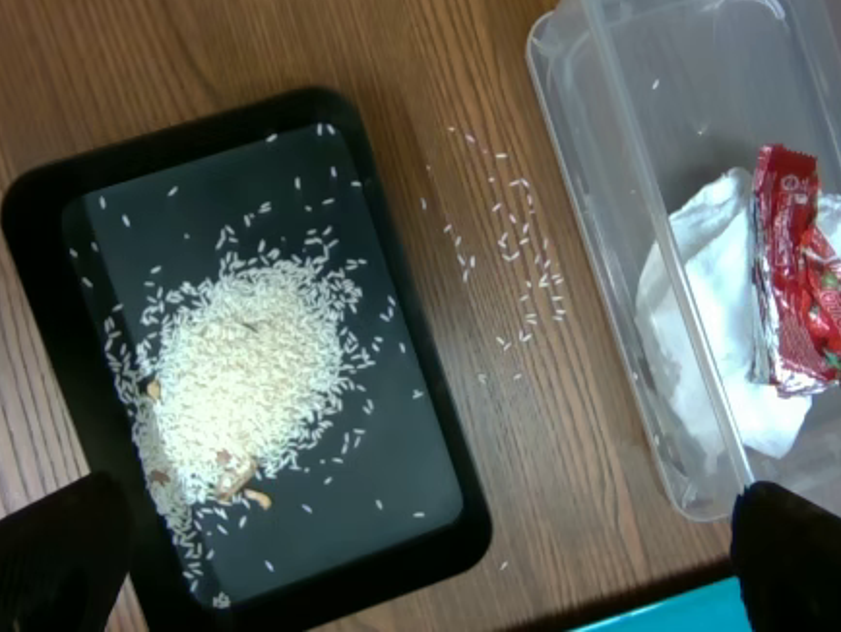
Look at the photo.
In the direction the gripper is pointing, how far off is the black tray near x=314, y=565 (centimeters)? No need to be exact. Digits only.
19
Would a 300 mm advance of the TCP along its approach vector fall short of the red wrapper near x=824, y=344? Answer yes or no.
No.
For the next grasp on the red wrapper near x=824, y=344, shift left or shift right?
right
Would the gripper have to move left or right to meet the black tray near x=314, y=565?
left
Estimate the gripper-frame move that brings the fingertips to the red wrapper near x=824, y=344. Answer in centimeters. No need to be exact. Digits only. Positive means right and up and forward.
21, -10, 21
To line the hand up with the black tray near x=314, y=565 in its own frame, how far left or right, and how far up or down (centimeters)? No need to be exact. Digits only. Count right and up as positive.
-7, -24
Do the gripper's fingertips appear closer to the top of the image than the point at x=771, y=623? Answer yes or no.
Yes.
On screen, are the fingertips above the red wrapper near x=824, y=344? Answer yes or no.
No.
